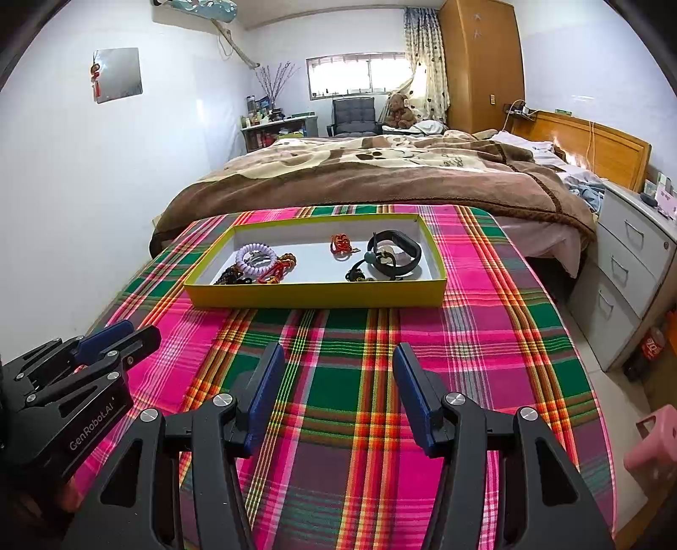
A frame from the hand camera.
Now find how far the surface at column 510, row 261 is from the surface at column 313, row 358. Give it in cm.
27.5

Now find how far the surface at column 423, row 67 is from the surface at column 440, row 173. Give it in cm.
228.1

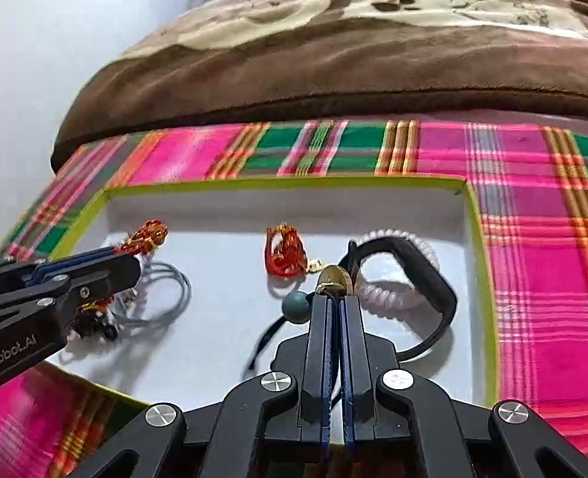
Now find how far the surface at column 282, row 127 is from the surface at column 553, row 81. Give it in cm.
47.6

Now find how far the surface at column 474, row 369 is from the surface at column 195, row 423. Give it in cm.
13.2

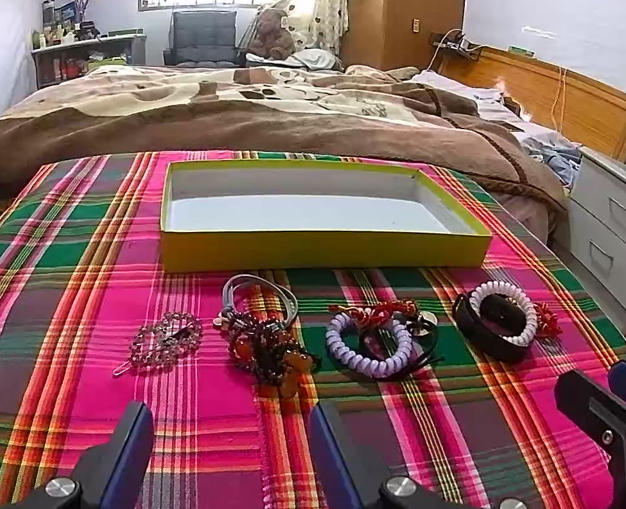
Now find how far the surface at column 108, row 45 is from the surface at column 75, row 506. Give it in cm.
296.1

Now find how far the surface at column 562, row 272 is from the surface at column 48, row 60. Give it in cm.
298.0

